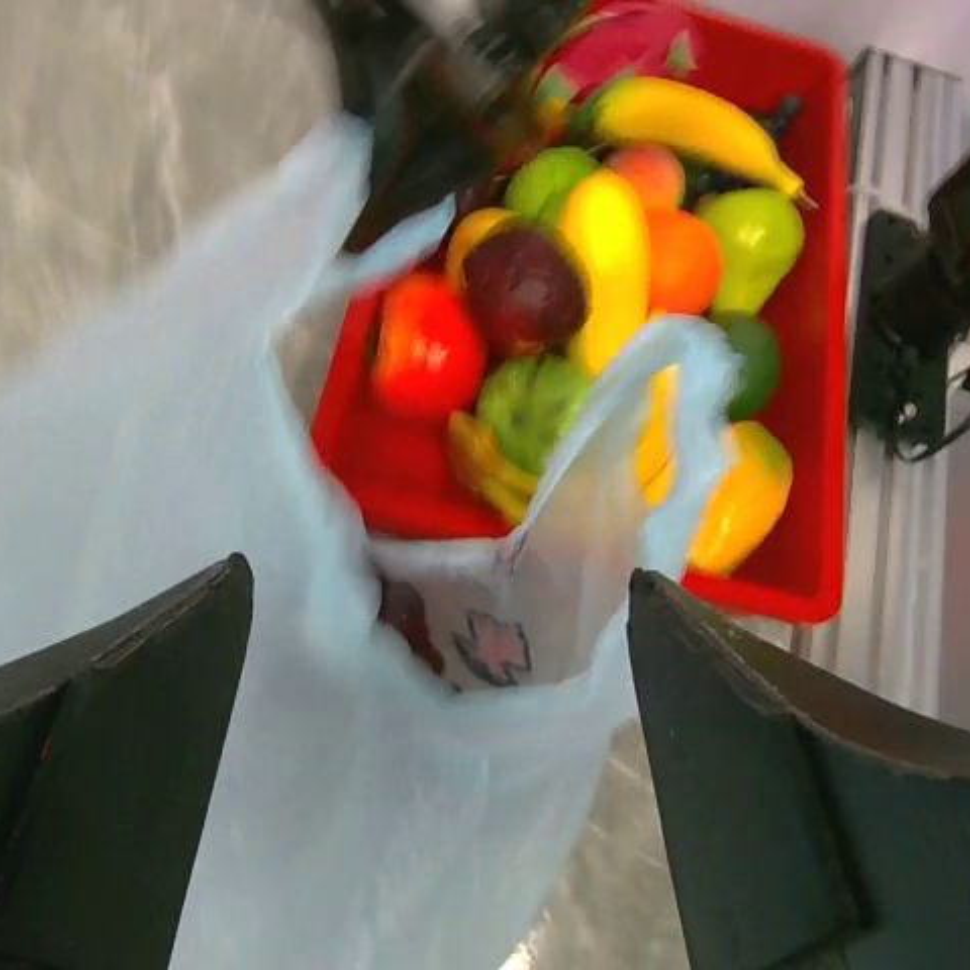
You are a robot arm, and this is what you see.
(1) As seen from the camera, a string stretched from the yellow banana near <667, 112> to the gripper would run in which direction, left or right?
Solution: left
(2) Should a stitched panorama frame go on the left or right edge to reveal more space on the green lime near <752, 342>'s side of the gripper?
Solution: right
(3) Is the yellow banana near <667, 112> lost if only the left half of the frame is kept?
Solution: yes
